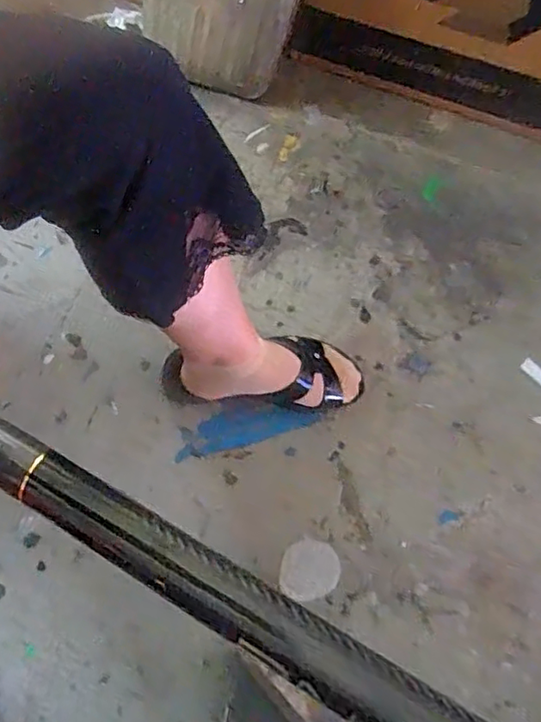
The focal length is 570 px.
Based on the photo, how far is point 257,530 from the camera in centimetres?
71.1

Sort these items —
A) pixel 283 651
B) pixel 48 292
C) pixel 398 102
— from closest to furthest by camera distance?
pixel 283 651 < pixel 48 292 < pixel 398 102

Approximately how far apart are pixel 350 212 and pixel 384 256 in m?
0.08

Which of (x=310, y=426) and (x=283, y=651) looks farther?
(x=310, y=426)

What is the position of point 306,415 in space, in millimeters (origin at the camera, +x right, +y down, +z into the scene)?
(30, 55, 754)

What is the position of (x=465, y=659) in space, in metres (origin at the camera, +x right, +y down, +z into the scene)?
(0.181, 0.295, 0.733)

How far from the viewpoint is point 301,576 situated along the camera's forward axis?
2.314 feet

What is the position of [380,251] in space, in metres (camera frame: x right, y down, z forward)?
(0.137, -0.162, 0.826)

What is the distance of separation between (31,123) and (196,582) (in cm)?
27.8

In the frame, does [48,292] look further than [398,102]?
No

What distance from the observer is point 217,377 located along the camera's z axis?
2.076ft

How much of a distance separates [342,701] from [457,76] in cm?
87.1

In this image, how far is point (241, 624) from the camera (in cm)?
20.2

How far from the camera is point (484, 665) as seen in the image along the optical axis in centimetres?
73.5

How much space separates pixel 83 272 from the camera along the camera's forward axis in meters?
0.72

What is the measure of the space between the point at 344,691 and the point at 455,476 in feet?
1.99

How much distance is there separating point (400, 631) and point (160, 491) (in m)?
0.29

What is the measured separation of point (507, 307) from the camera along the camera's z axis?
833 millimetres

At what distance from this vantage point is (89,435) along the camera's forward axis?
683mm

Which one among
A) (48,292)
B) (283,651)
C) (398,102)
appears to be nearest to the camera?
(283,651)

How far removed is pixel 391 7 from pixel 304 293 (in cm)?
42.5

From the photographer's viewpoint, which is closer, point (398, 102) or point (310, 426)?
point (310, 426)

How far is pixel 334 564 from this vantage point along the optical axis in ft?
2.37
